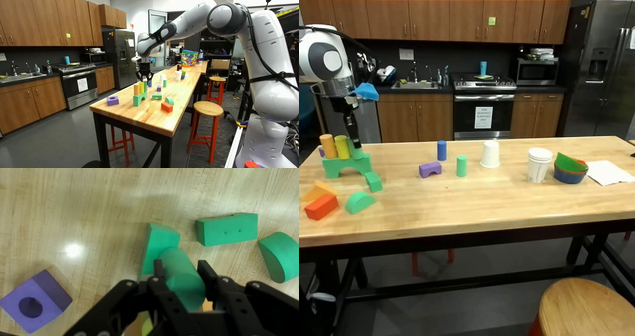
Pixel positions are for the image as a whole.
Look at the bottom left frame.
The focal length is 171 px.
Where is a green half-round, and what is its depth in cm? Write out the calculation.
Location: (285, 254)
Opposite edges: (274, 233), (291, 279)
Span in the image = √((291 - 274)² + (279 - 233)²) = 49 px
Physical span ≈ 7.4 cm
Distance from the camera = focal length × physical span / span in the image = 171 × 7.4 / 49 = 25.8 cm
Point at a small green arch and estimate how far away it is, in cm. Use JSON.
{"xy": [231, 231], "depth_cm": 24.4}
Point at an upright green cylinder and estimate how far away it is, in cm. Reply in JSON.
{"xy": [186, 290], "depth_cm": 13.8}
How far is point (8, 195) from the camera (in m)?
0.272
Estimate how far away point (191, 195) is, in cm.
26.8
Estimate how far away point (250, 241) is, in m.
0.285
